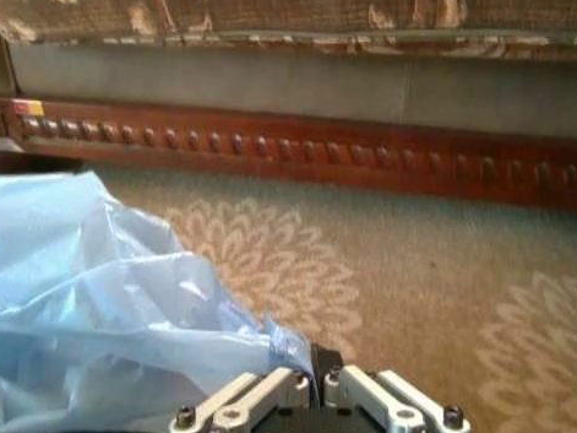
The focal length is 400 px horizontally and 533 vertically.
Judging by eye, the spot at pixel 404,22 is 48 cm from the camera.
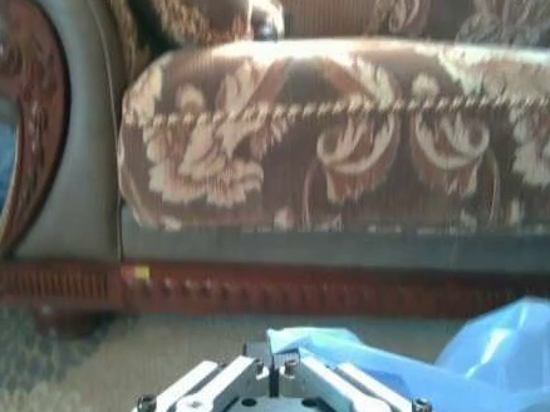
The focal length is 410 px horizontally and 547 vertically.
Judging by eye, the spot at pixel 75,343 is 85 cm from the camera.
